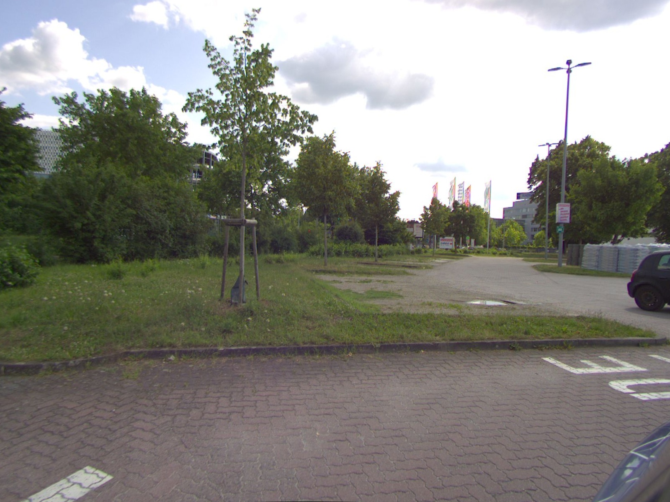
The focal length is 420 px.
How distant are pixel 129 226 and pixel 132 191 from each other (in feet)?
4.48

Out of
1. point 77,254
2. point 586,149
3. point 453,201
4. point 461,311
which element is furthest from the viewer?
point 586,149

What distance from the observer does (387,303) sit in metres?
8.62

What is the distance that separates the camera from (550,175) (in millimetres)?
75581

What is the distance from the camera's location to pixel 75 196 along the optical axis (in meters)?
14.5

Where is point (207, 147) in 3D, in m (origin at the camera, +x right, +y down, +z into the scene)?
(-2.26, -1.76, 7.21)

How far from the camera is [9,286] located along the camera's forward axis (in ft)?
27.0

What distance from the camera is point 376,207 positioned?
25.1m

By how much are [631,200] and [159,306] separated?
29707 mm

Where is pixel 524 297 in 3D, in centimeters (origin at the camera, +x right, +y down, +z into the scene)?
(475, 113, 1080)

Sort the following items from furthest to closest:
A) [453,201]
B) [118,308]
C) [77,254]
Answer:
[453,201] → [77,254] → [118,308]

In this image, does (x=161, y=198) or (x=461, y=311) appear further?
(x=161, y=198)

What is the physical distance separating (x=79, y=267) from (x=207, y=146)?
833 cm

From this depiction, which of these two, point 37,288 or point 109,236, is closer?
point 37,288

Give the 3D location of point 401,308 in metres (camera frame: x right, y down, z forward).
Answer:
(1.28, 1.07, 8.16)

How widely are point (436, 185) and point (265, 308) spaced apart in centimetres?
7174

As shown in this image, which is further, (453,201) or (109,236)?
(453,201)

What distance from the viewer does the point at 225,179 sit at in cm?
3704

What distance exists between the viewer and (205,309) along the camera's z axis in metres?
6.21

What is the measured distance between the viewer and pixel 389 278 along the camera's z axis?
14926 mm

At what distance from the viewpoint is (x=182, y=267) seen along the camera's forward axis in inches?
522

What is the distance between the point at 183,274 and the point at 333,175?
874 centimetres

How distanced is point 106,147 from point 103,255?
1178 centimetres
